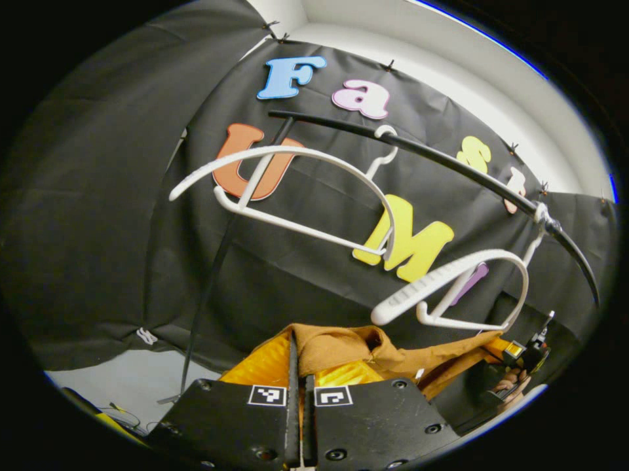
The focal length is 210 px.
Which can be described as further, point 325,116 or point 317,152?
point 325,116

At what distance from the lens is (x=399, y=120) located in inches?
23.80

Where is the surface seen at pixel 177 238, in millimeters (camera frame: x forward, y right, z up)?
(652, -510, -11)

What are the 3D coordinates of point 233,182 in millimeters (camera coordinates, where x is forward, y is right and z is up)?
(620, -262, 197)

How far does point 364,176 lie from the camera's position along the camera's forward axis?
8.56 inches

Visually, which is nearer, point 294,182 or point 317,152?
point 317,152

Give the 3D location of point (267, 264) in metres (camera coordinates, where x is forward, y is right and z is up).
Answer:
(0.659, -0.153, -0.108)

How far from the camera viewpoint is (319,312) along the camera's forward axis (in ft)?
2.261

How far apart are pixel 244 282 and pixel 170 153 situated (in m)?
0.586

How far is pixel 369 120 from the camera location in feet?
1.984

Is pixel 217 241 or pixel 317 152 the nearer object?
pixel 317 152

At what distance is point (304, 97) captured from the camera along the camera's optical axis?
586 mm

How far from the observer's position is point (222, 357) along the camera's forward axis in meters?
0.788

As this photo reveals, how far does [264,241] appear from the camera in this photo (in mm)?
645

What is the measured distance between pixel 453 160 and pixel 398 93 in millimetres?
705

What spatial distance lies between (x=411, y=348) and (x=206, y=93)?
1451 millimetres

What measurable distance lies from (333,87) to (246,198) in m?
0.740

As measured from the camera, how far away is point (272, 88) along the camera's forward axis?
569 mm

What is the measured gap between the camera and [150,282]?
2.051 ft

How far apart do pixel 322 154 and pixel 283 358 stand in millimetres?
180

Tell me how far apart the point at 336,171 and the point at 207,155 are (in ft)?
1.481
